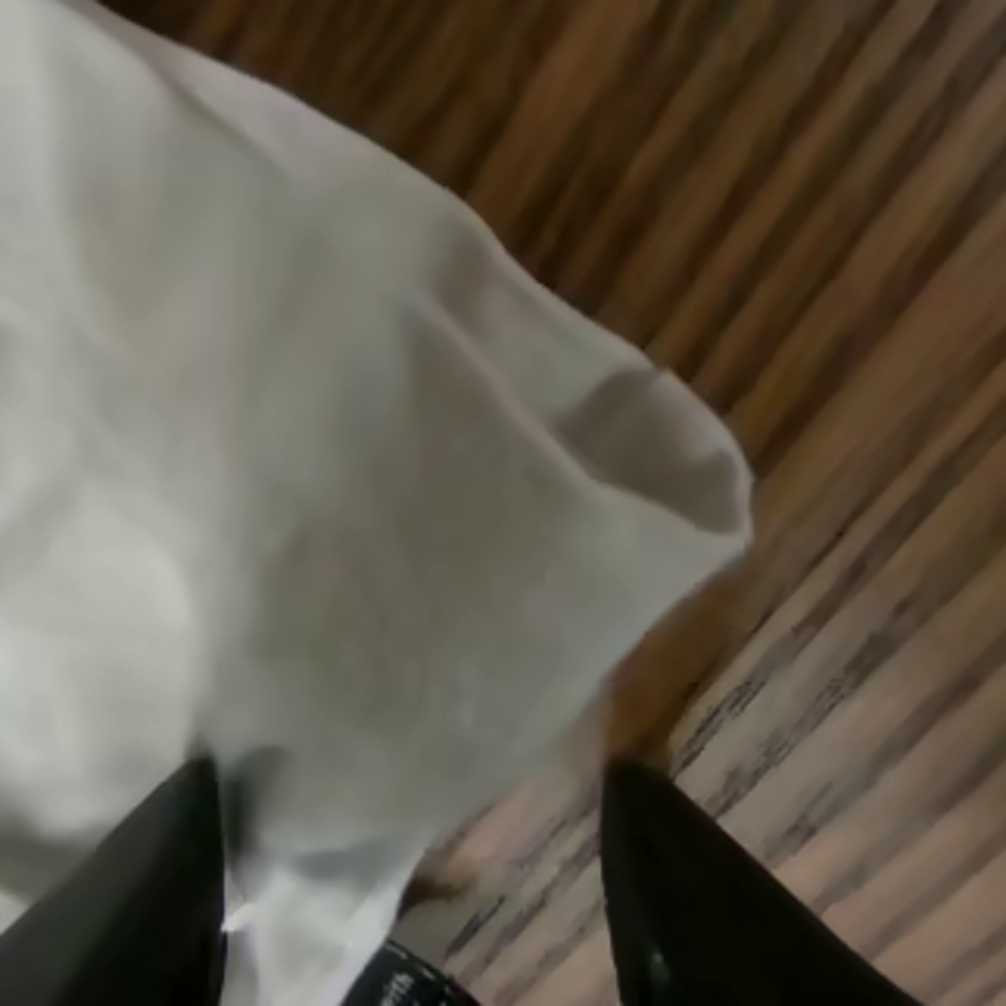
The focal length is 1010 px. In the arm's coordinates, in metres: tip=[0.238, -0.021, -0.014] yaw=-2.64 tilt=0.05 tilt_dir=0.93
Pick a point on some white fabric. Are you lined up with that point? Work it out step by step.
White fabric: at (48, 440)
Where the gripper would land: (433, 813)
Error right in the picture ≈ -0.030 m
Error up in the picture ≈ 0.038 m
Picture right, in the arm's axes = (cos(yaw), sin(yaw)) = (cos(-2.64), sin(-2.64)) = (-0.877, -0.481)
Picture up, in the arm's axes = (-sin(yaw), cos(yaw)) = (0.481, -0.877)
Move = error right × picture right + error up × picture up = -0.030 × (-0.877, -0.481) + 0.038 × (0.481, -0.877) = (0.045, -0.019) m
New position = tip + move = (0.238, -0.021) + (0.045, -0.019) = (0.283, -0.040) m
Length of the move = √(0.045² + (-0.019)²) = 0.049 m
Lined up (within 0.02 m)? 0.049 ≥ 0.02, so no
